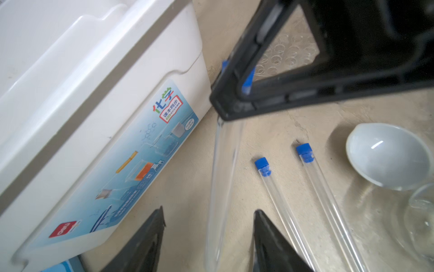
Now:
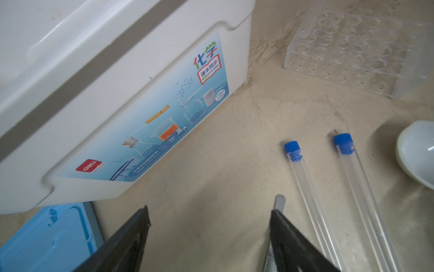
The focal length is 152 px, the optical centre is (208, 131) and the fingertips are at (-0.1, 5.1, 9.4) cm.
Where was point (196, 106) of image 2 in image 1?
[166, 141]
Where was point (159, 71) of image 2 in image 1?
[117, 129]
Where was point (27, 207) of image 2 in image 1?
out of view
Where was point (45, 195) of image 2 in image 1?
[20, 270]
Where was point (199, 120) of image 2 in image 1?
[173, 150]
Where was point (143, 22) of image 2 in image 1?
[88, 100]
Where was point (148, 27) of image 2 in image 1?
[94, 102]
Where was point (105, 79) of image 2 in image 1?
[60, 155]
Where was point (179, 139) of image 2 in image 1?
[157, 173]
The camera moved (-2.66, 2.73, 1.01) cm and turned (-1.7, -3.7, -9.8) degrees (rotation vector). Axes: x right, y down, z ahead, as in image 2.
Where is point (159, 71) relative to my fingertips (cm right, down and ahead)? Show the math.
In image 1: (117, 129)
Lens distortion: small, but non-square pixels can throw off triangulation
Depth ≈ 12.1 cm
Right of the camera ≈ -3.9 cm
Down from the camera ≈ -4.5 cm
Offset = (right, down, depth) − fingertips = (-3.9, -4.5, 12.1) − (-0.1, 5.1, 9.4) = (-3.8, -9.6, 2.7) cm
Between the fingers? no
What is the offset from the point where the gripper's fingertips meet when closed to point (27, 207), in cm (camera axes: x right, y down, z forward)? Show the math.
In image 1: out of view, so can't triangulate
Depth ≈ 12.9 cm
Right of the camera ≈ -15.4 cm
Down from the camera ≈ 6.1 cm
Offset = (right, down, depth) − fingertips = (-15.4, 6.1, 12.9) − (-0.1, 5.1, 9.4) = (-15.3, 1.0, 3.5) cm
Between the fingers? no
